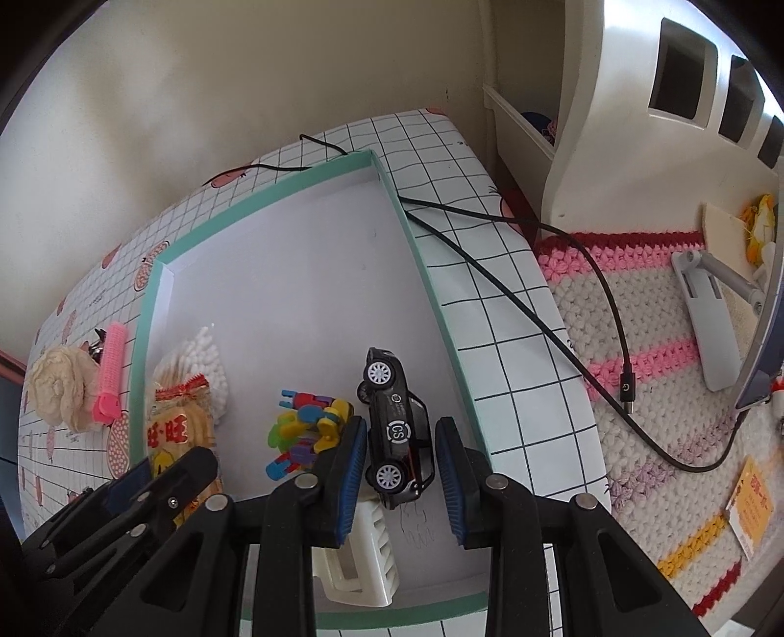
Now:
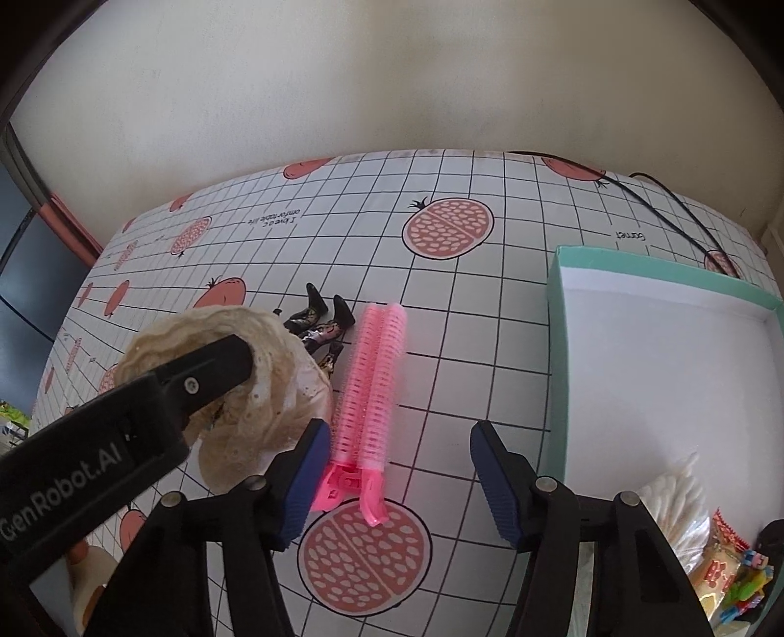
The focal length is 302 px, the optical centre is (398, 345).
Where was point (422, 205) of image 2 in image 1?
[145, 258]
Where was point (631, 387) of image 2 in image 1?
[196, 308]
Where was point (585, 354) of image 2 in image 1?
[178, 303]
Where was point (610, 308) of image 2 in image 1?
[196, 269]
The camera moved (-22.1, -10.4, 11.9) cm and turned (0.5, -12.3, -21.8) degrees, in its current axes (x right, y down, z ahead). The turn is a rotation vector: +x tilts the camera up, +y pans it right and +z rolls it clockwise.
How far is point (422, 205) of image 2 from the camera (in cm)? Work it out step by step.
Match in image 1: (145, 258)
Lens distortion: too large to triangulate
Depth by eye ~ 22.0 cm
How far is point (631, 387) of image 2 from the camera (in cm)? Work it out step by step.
Match in image 1: (196, 308)
Lens distortion: too large to triangulate
Depth by eye ~ 12.2 cm
